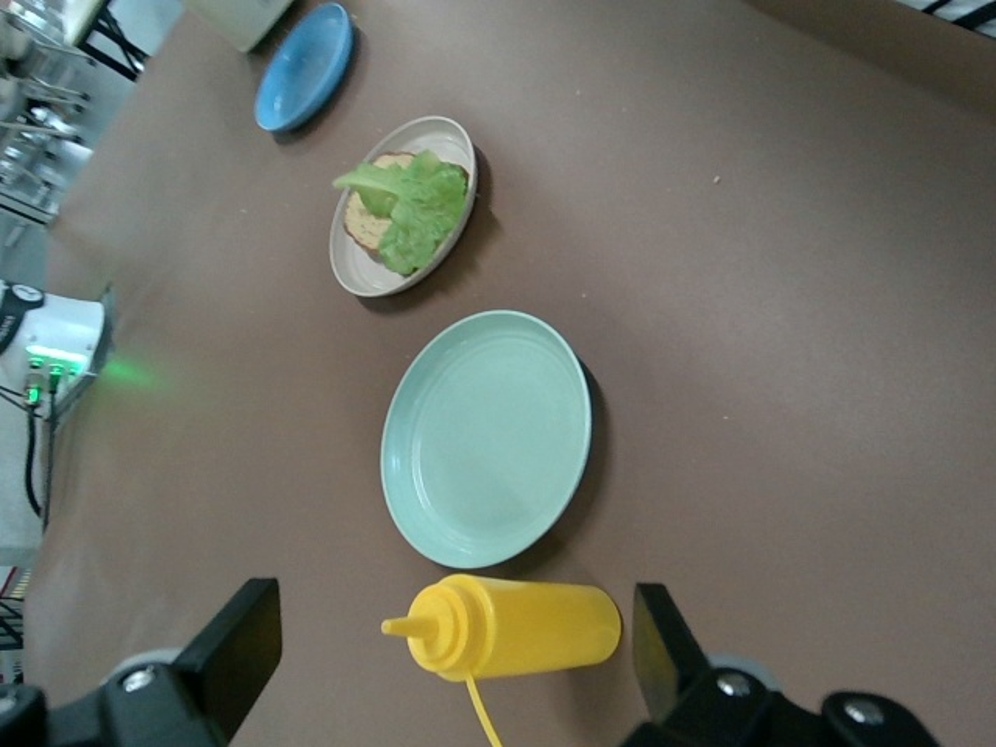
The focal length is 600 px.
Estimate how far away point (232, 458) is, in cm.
69.3
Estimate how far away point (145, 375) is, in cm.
89.9
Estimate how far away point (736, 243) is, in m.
0.407
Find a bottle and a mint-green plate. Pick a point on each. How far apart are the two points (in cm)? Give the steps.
Bottle: pixel (472, 629), depth ≈ 27.0 cm
Mint-green plate: pixel (486, 442), depth ≈ 47.3 cm
Gap across the image ≈ 6.2 cm
Depth gap = 47.3 − 27.0 = 20.3 cm
Total distance = √(gap across the image² + depth gap²) = √(6.2² + 20.3²) = 21.2 cm
